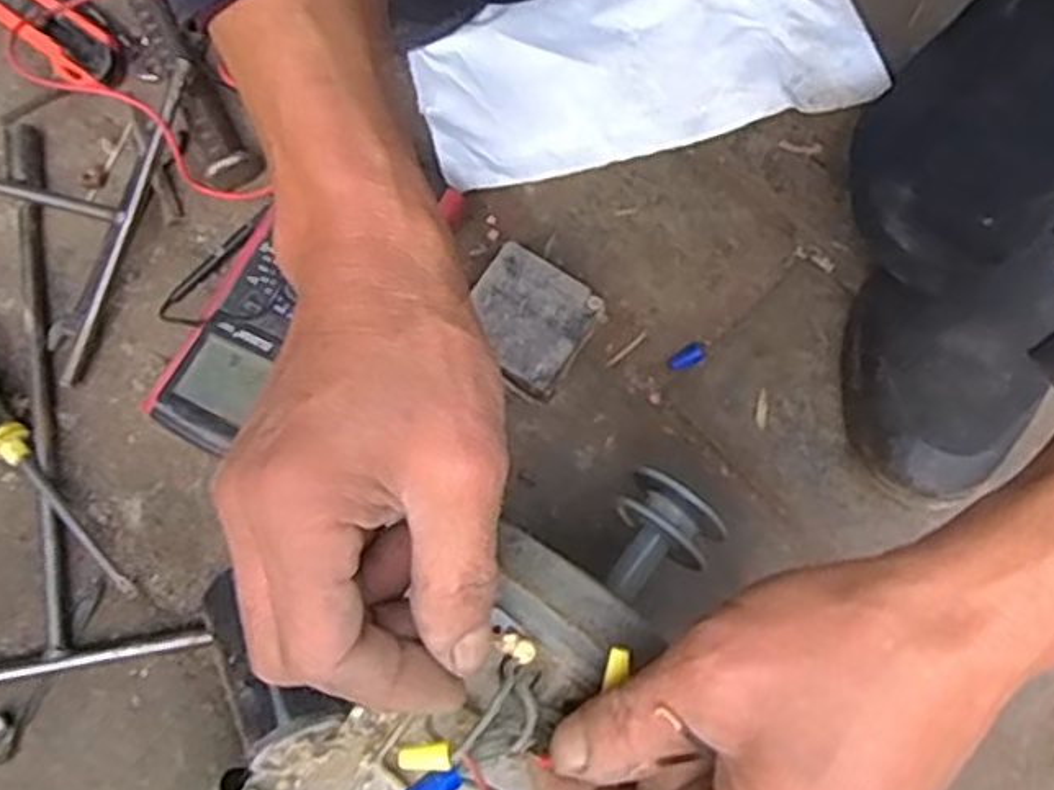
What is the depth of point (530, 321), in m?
0.488
